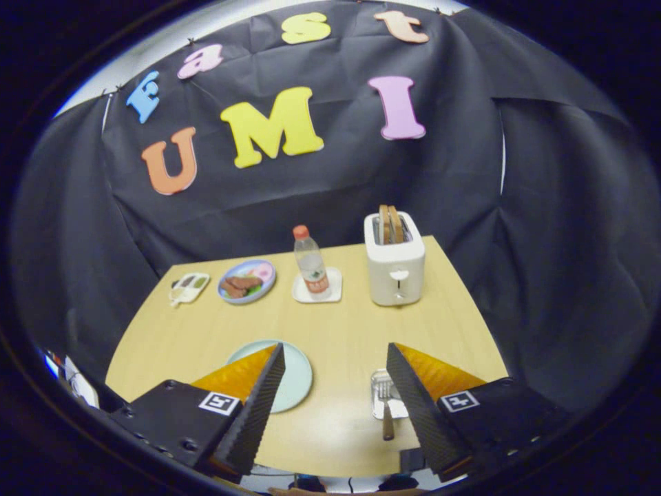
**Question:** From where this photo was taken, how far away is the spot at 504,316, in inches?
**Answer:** 28.1in

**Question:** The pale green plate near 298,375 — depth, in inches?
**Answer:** 14.4in

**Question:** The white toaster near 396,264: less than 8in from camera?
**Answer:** No

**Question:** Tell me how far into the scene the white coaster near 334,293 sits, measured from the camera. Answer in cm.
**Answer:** 57.0cm

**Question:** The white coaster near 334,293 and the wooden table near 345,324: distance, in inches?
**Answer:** 4.5in

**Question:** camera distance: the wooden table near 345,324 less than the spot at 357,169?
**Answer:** Yes

